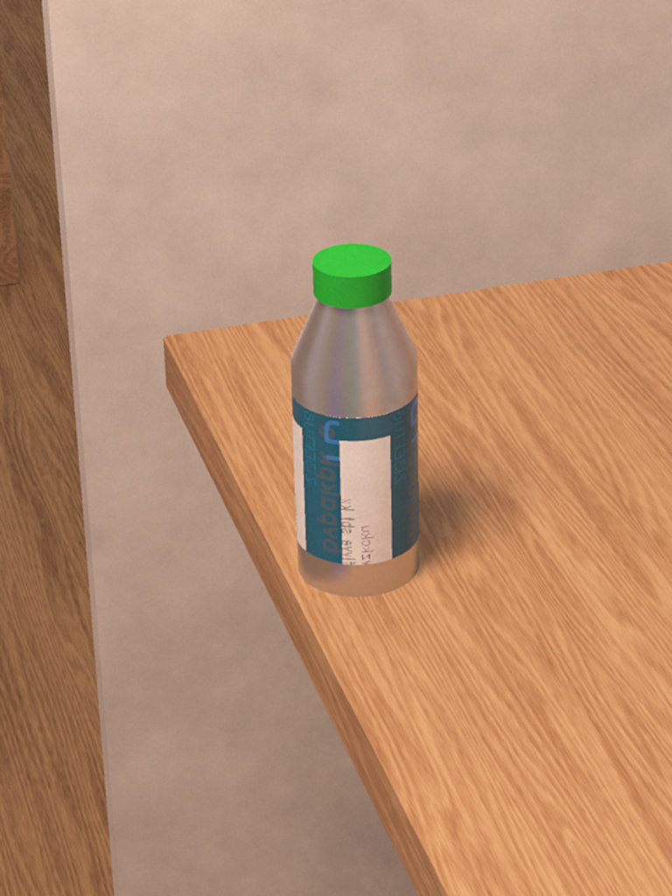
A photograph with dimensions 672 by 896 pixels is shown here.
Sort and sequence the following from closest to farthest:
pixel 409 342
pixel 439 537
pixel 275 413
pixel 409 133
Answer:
pixel 409 342
pixel 439 537
pixel 275 413
pixel 409 133

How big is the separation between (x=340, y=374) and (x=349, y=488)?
0.160ft

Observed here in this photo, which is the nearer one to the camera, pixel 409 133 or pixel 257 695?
pixel 409 133

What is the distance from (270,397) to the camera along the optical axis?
3.913ft

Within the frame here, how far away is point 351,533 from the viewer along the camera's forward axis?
40.61 inches

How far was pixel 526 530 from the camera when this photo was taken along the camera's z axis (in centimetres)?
108.7

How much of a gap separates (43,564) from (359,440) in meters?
1.796

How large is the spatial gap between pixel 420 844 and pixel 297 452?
0.605 ft

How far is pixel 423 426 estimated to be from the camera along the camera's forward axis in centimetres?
116.6

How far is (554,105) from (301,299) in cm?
17.8

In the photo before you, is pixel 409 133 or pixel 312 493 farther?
pixel 409 133

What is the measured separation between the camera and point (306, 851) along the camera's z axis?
168.2 centimetres

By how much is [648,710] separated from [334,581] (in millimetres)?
142

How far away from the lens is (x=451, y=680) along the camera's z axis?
39.13 inches

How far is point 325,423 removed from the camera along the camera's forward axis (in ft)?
3.316

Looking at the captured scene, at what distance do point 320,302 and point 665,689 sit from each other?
0.638 feet

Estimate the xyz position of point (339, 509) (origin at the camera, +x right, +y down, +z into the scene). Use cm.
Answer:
(0.2, 2.4, 102.7)

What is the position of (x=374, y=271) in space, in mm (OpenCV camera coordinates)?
(15, -66, 992)

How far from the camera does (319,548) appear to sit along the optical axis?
104.1cm

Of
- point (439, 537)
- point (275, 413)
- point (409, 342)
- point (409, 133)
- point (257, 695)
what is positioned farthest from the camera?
point (257, 695)

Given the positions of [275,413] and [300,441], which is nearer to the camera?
[300,441]

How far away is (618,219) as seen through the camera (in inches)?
60.10

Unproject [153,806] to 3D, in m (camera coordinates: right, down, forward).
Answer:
(-0.112, 0.221, 1.632)
